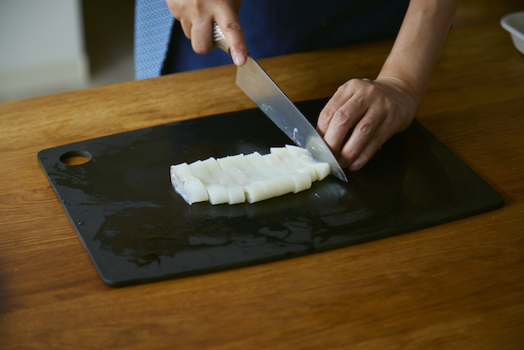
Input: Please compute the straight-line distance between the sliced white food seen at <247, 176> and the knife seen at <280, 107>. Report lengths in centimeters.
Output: roughly 8.9 cm
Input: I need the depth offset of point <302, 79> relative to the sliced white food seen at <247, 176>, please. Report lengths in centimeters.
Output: roughly 16.9 cm
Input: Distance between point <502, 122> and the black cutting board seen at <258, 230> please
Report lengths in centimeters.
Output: roughly 30.2 cm
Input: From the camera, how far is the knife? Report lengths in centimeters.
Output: roughly 71.4 cm
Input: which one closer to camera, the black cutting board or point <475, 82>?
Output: the black cutting board
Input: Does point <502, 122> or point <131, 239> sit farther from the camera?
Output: point <502, 122>
